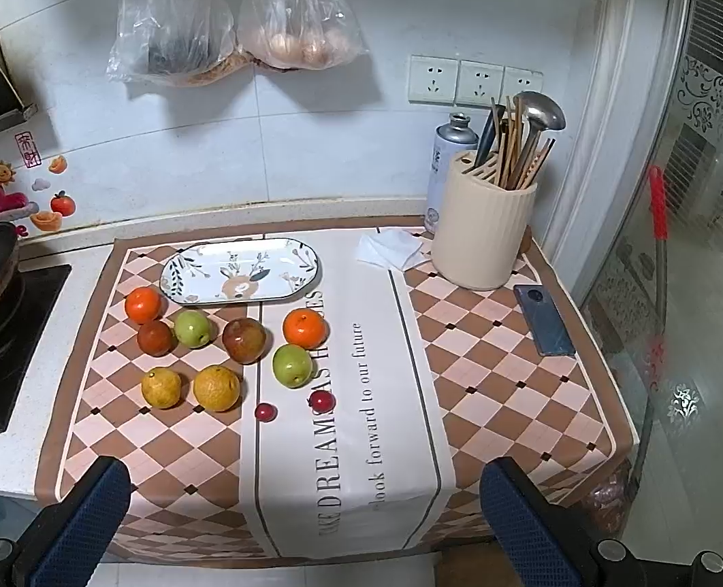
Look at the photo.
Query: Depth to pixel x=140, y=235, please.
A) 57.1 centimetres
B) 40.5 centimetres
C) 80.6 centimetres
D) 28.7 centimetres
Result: C
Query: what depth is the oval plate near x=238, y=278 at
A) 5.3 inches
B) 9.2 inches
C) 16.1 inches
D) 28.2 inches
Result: D
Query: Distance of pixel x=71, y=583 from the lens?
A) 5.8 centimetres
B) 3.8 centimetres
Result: A
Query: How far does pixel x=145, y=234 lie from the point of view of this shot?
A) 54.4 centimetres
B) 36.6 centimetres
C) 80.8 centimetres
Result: C
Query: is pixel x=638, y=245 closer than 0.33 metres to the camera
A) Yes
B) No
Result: B
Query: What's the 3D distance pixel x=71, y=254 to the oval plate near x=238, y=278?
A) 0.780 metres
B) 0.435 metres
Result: B
